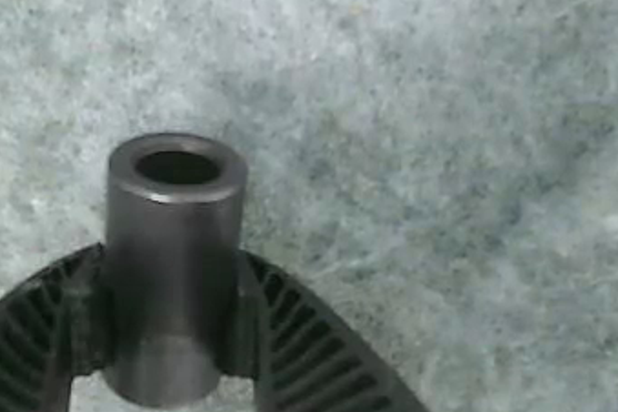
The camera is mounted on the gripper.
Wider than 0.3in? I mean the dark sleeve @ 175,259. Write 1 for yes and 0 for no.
1

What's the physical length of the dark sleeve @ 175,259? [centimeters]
4.1cm.

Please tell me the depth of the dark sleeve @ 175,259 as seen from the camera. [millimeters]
111mm.

